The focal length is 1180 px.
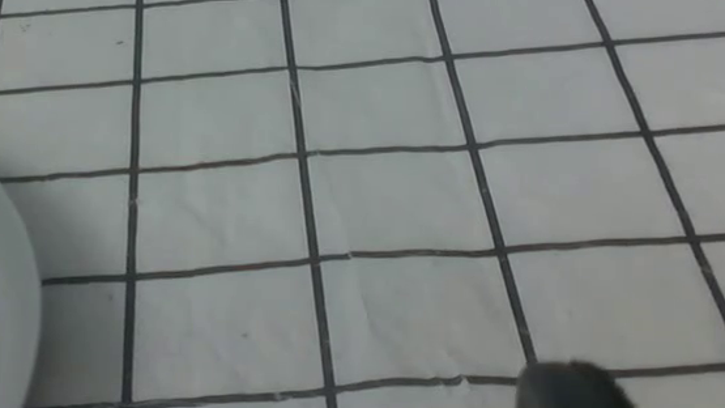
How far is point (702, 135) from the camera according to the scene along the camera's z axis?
1.090ft

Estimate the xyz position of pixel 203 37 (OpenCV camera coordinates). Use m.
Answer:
(-0.050, -0.052, 0.366)

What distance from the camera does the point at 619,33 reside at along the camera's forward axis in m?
0.36

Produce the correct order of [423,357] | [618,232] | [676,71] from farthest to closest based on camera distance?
[676,71]
[618,232]
[423,357]

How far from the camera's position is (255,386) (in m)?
0.27

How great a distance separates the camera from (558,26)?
14.42 inches

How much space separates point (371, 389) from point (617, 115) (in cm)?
11.5

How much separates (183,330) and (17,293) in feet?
0.14

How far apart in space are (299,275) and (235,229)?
0.92 inches

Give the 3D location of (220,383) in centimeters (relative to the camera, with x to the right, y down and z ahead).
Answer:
(-3.3, 4.2, 27.3)

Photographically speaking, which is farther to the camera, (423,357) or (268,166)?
(268,166)

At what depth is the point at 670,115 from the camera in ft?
1.11

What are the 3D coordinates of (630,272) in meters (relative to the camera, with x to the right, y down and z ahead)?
(0.064, 0.016, 0.297)

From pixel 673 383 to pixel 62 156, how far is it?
170 mm

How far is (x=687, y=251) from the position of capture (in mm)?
302

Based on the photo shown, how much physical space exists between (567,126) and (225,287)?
108 mm

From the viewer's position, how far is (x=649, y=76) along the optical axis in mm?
350

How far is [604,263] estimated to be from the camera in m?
0.30

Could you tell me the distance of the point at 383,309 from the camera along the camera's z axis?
0.948 feet

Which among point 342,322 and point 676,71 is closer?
point 342,322

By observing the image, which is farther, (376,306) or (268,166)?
(268,166)

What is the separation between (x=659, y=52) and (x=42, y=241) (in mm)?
185

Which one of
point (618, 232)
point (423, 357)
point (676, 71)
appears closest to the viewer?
point (423, 357)
